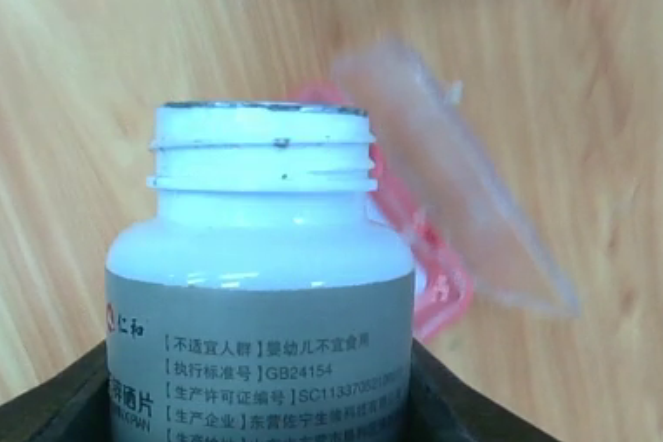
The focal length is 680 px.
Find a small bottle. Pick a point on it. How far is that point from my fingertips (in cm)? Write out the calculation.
Where the fingertips would meet: pixel (264, 346), depth ~ 14.9 cm
Small bottle: pixel (258, 300), depth ~ 8.8 cm
Forward = object depth - fingertip depth = 8.8 - 14.9 = -6.1 cm
Right of the fingertips ~ 0.2 cm
Down from the fingertips ~ -1.4 cm
Total distance = sqrt(forward**2 + right**2 + down**2) = sqrt((-6.1)**2 + 0.2**2 + (-1.4)**2) = 6.3 cm
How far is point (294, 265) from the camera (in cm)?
9.0
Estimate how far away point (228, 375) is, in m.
0.09
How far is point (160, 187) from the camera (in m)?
0.10
